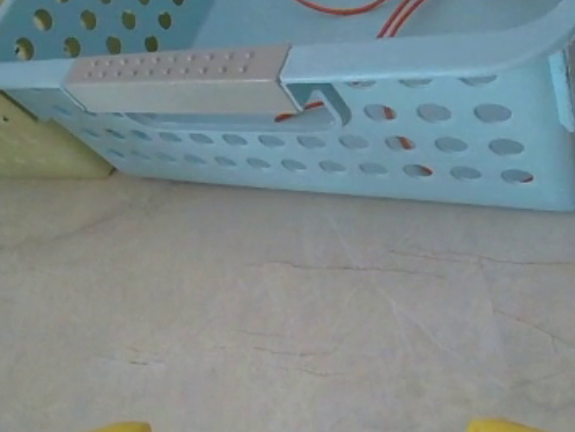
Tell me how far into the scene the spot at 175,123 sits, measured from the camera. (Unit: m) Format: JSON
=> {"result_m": 0.213}
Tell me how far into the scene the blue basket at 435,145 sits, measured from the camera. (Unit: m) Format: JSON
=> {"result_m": 0.172}
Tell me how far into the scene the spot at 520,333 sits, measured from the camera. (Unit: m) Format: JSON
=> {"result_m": 0.176}
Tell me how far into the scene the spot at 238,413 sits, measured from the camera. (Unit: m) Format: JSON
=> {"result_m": 0.205}
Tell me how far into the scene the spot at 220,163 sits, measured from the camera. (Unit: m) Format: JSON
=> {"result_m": 0.233}
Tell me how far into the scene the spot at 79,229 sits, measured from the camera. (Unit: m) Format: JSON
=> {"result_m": 0.291}
